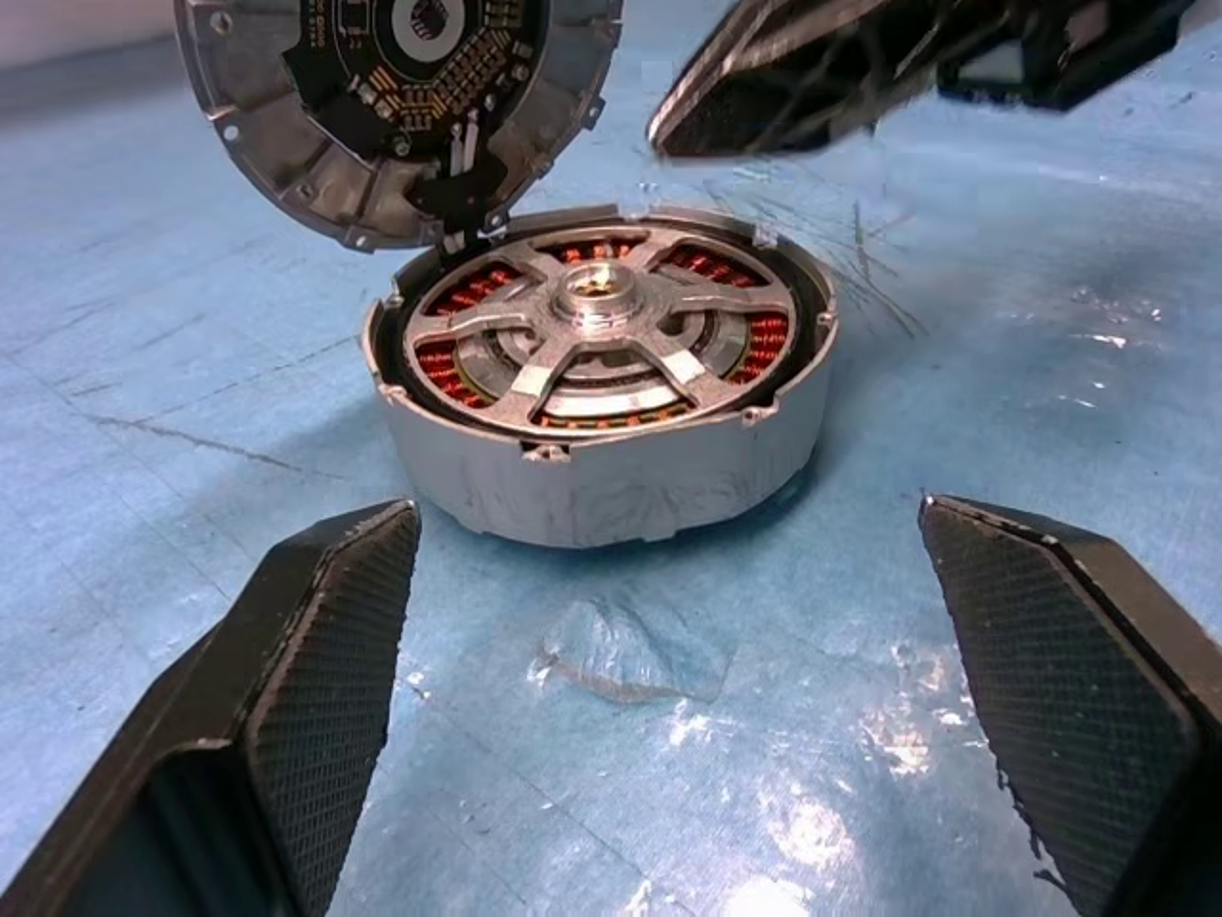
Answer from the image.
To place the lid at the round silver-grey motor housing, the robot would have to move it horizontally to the right in the image.
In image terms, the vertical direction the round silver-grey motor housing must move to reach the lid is up.
